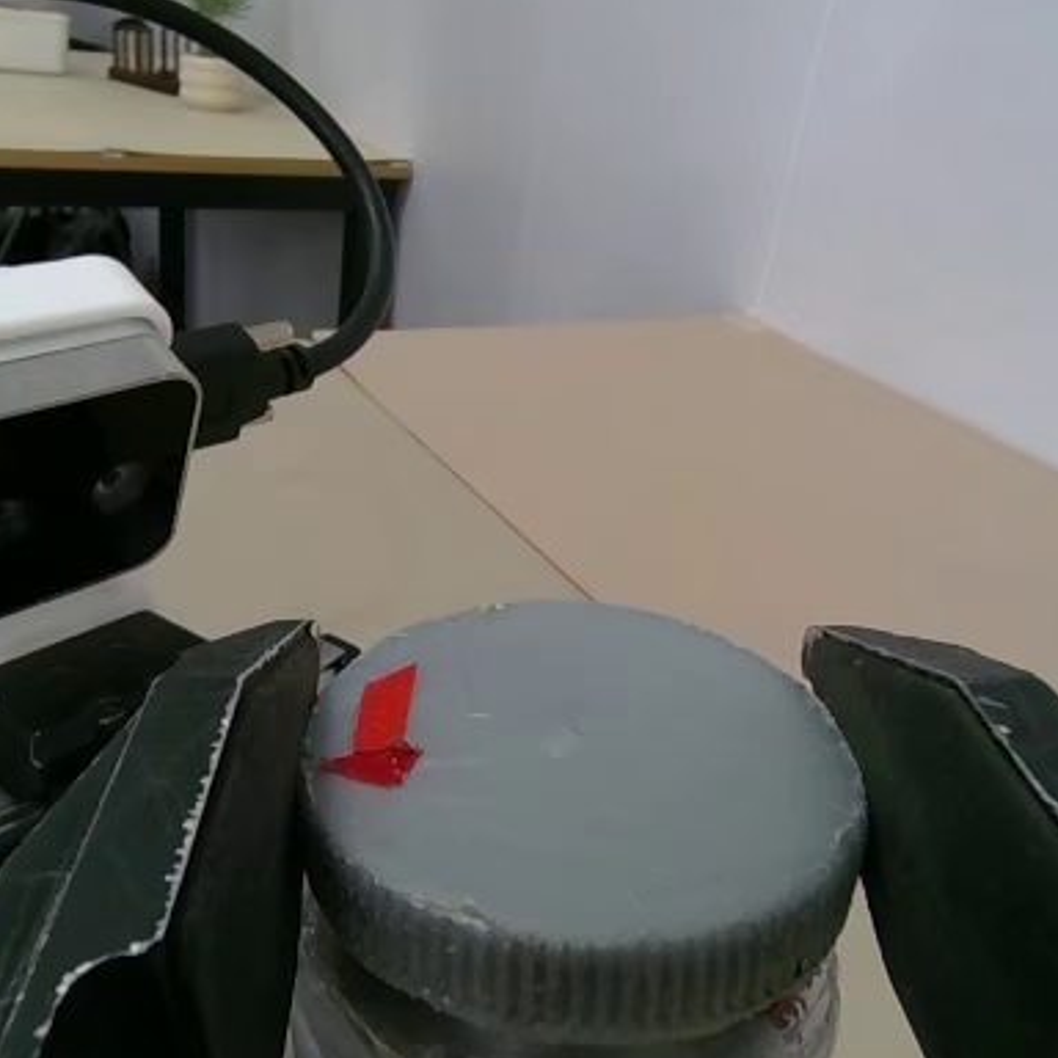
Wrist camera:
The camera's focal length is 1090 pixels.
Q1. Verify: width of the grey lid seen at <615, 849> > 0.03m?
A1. Yes.

